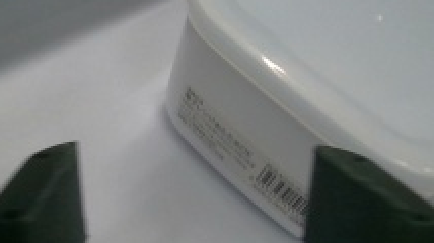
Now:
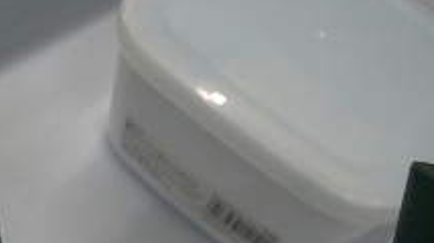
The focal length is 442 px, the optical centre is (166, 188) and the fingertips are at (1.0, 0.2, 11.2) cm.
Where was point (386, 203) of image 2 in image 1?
out of view
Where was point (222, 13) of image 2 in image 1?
out of view
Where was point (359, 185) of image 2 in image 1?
[414, 155]
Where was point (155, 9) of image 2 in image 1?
out of view
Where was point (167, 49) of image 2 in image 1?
[234, 21]
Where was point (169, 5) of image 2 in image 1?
out of view
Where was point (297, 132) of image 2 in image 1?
[356, 103]
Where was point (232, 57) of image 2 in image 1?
[295, 33]
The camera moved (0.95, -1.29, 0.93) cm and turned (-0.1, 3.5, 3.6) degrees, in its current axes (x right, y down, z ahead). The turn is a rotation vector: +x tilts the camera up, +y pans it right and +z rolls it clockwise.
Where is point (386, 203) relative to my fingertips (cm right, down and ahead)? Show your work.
Same point in image 1: out of view, so can't triangulate
Depth by eye ≈ 11.8 cm
Right of the camera = (x - centre x) · depth / focal length = (386 - 166) · 11.8 / 442 = 5.9 cm
Down from the camera = (y - centre y) · depth / focal length = (203 - 188) · 11.8 / 442 = 0.4 cm
Offset = (right, down, depth) - fingertips = (5.9, 0.4, 11.8) - (1.0, 0.2, 11.2) = (4.9, 0.2, 0.6) cm
Would the fingertips close on that exact spot? maybe
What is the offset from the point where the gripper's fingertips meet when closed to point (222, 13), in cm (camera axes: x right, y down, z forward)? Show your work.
Same point in image 1: out of view, so can't triangulate
Depth by eye ≈ 14.7 cm
Right of the camera = (x - centre x) · depth / focal length = (222 - 166) · 14.7 / 442 = 1.9 cm
Down from the camera = (y - centre y) · depth / focal length = (13 - 188) · 14.7 / 442 = -5.8 cm
Offset = (right, down, depth) - fingertips = (1.9, -5.8, 14.7) - (1.0, 0.2, 11.2) = (0.9, -6.0, 3.5) cm
Would the fingertips close on that exact spot? no
